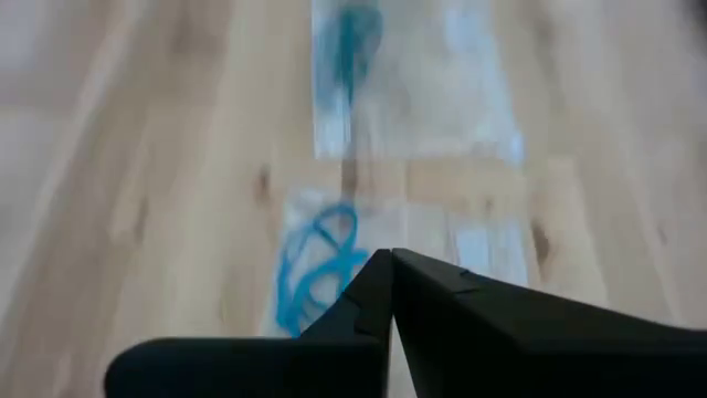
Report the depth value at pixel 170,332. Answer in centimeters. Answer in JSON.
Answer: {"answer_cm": 19.0}
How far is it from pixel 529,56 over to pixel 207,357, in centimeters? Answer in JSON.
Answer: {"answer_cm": 35.0}
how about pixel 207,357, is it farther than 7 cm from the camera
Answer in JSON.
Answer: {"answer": false}
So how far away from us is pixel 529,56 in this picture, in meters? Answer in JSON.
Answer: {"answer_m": 0.310}
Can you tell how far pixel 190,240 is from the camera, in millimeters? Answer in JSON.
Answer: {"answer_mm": 210}
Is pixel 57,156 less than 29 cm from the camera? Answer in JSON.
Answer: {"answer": true}
